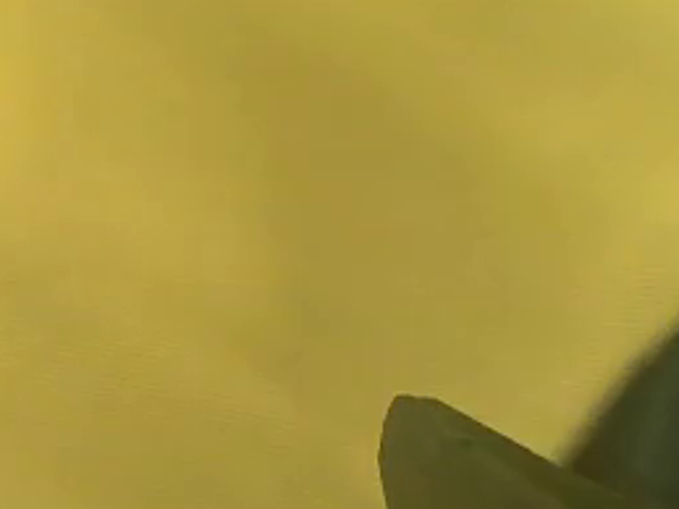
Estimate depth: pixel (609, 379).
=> 21.9 cm
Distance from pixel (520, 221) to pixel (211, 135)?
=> 5.8 cm
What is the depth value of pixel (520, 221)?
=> 21.5 cm
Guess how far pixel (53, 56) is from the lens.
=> 21.0 cm
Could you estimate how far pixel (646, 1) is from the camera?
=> 20.6 cm
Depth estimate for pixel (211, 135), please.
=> 21.3 cm
